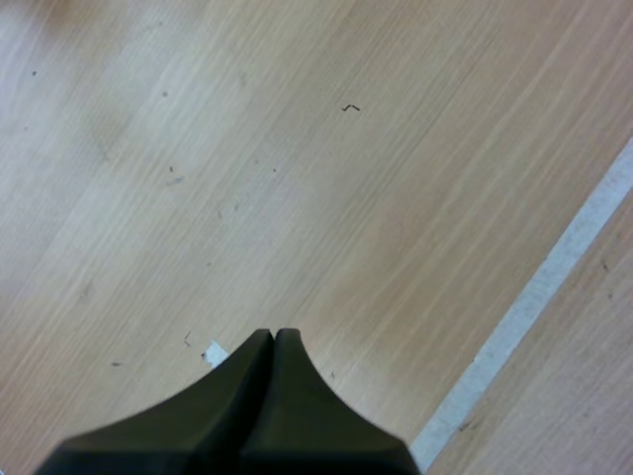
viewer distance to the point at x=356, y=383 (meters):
0.194
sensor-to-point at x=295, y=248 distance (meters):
0.209
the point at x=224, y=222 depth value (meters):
0.221
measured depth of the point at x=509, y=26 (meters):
0.193
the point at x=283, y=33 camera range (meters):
0.224
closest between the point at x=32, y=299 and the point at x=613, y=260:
point at x=613, y=260
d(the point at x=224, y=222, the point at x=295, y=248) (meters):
0.046
